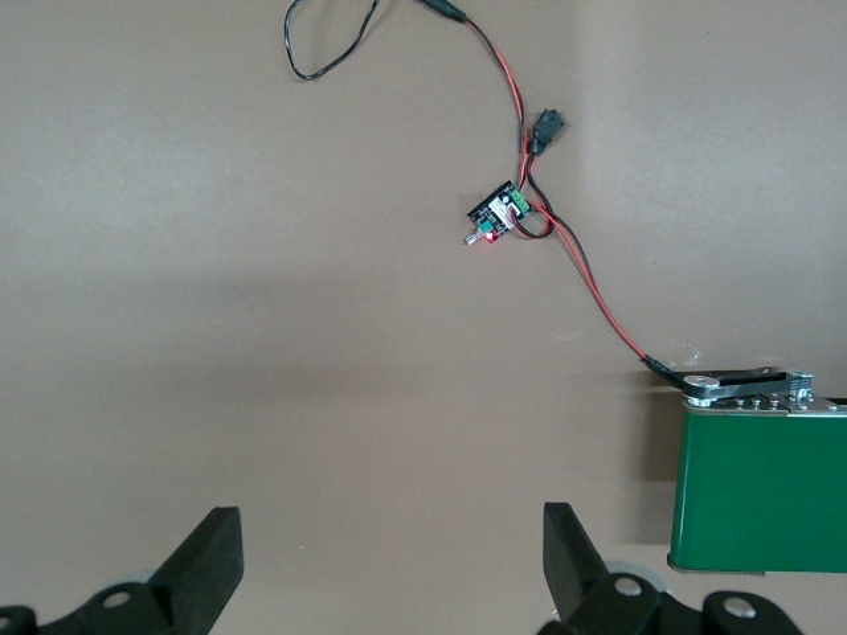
Does the TCP fall short of the small circuit board at pixel x=495, y=214 after 60 cm along its heading?
=> no
the move, not forward, that aims the claw at the small circuit board at pixel x=495, y=214? In centimeters, please.
=> 7.1 to the right / 13.4 up
